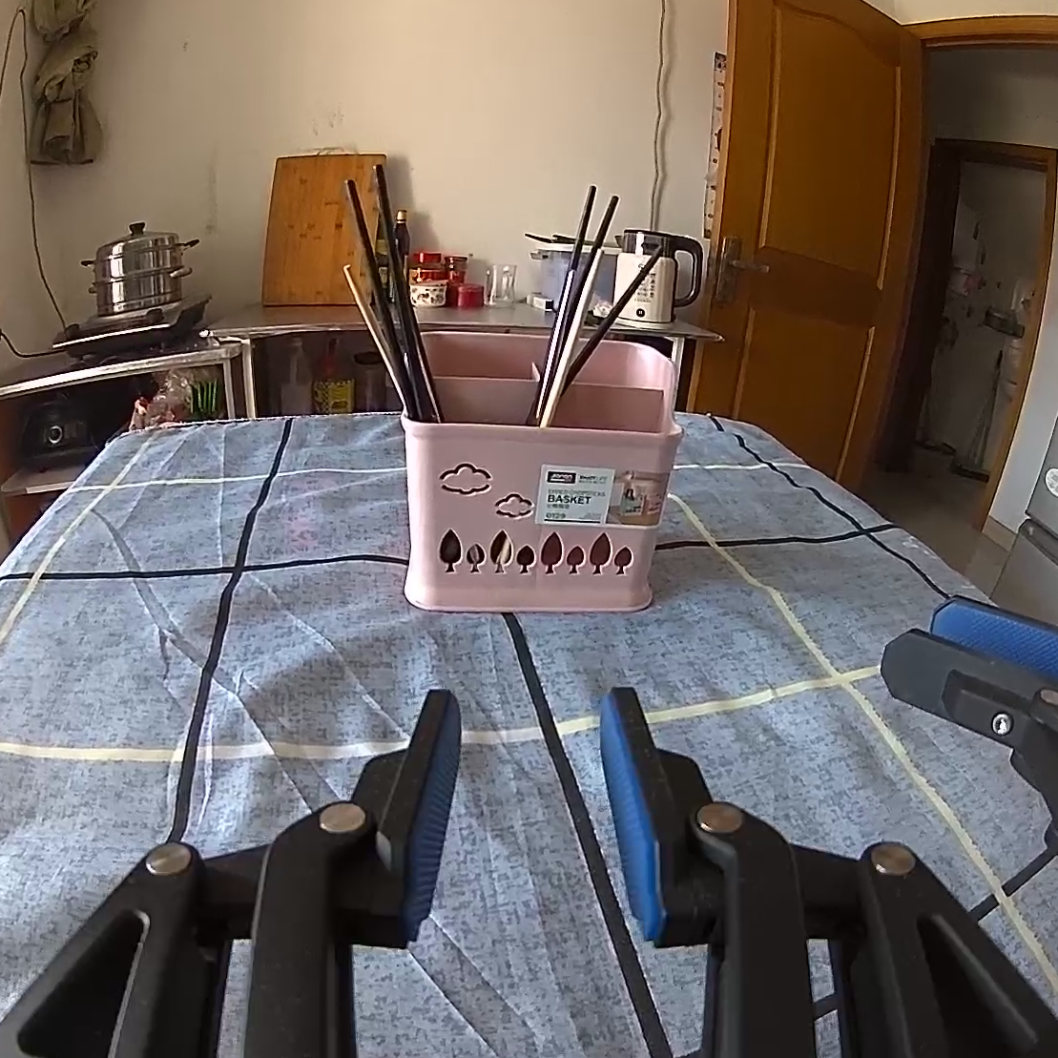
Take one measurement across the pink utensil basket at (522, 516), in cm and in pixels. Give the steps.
Physical size: about 13.8 cm
Opposite edges: (407, 471), (670, 471)
Size in pixels = 670 - 407 = 263 px
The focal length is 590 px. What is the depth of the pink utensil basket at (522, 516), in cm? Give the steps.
Depth = focal length * physical size / size in pixels = 590 * 13.8 / 263 = 31.0 cm
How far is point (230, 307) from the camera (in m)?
1.402
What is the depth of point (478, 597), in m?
0.333
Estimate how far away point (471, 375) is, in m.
0.353
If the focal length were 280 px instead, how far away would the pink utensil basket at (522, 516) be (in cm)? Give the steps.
Depth = focal length * physical size / size in pixels = 280 * 13.8 / 263 = 14.7 cm
